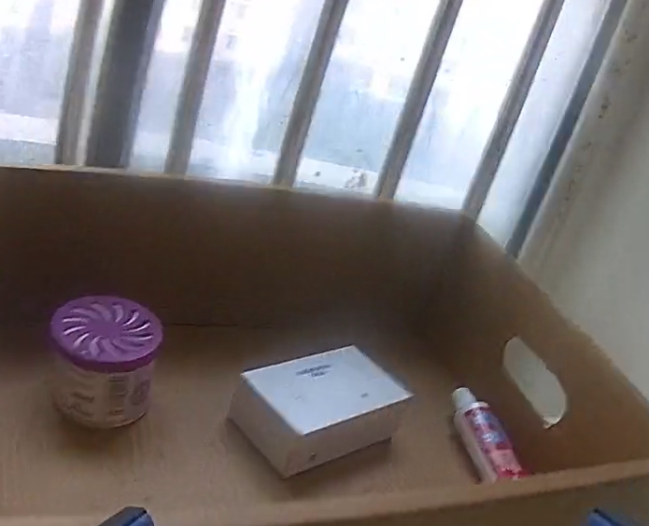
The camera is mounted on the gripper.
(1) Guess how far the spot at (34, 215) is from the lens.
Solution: It's roughly 45 centimetres from the lens.
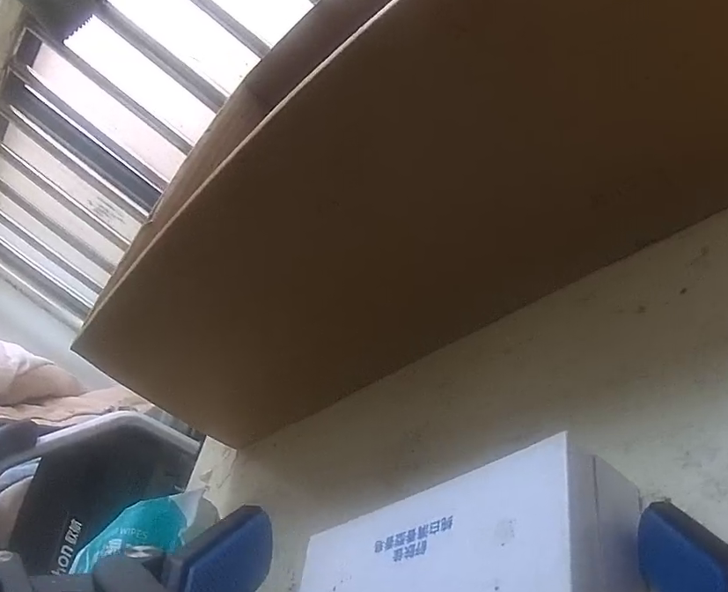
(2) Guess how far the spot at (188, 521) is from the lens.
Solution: It's roughly 31 centimetres from the lens.
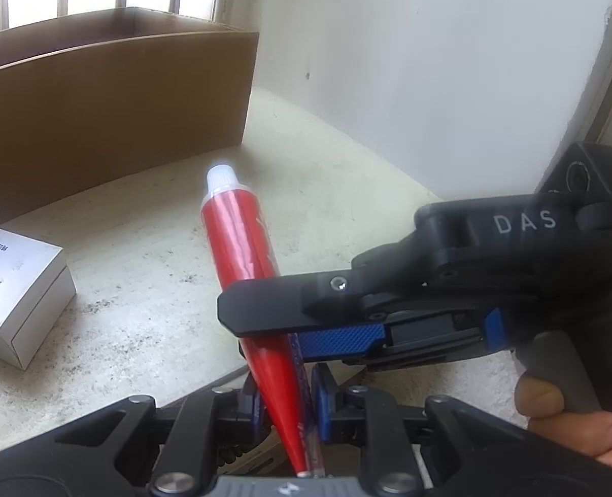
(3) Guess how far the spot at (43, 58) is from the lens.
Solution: It's roughly 13 centimetres from the lens.
